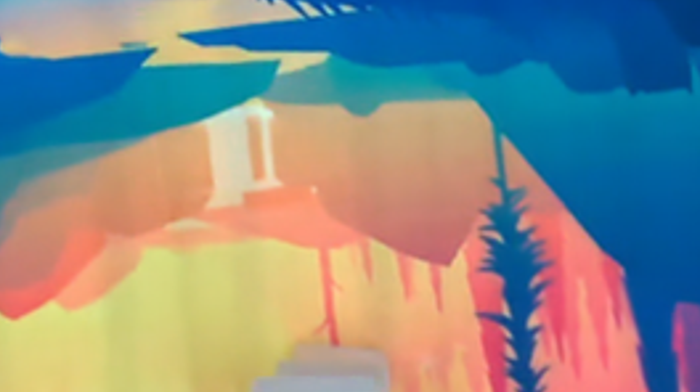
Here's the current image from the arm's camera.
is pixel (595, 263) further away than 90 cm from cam no
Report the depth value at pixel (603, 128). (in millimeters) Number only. 371
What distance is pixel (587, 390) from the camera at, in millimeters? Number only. 377
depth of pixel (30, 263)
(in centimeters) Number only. 37.1
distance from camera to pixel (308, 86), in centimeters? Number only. 36.9
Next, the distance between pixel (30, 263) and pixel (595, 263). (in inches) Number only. 6.9
